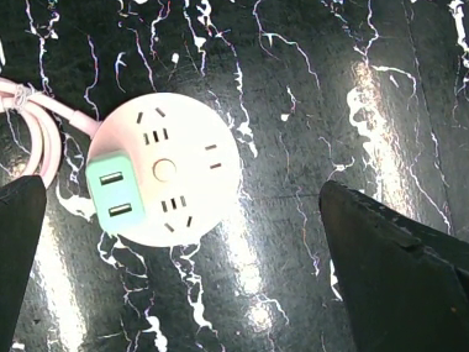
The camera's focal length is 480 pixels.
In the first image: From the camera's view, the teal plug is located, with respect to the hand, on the left.
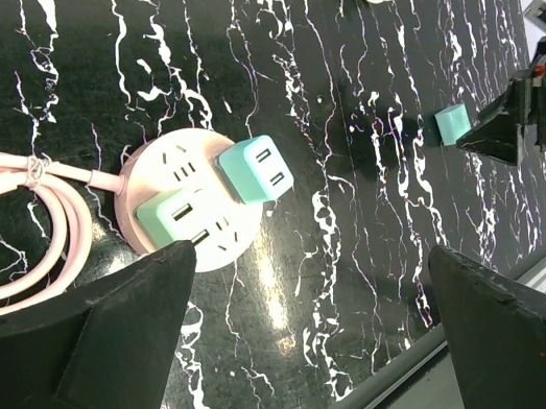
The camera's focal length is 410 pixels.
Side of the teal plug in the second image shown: right.
